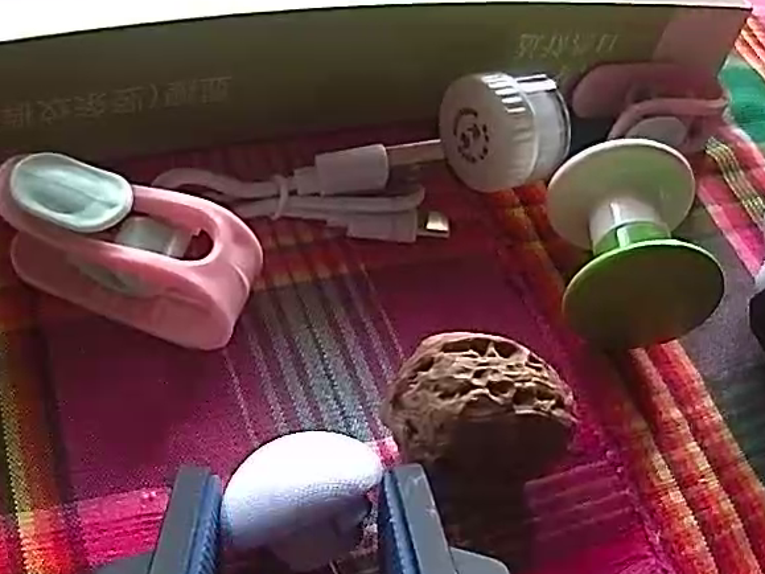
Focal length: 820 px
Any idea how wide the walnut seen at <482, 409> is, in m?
0.029 m, roughly.

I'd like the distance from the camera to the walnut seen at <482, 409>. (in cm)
11.9 cm from the camera.

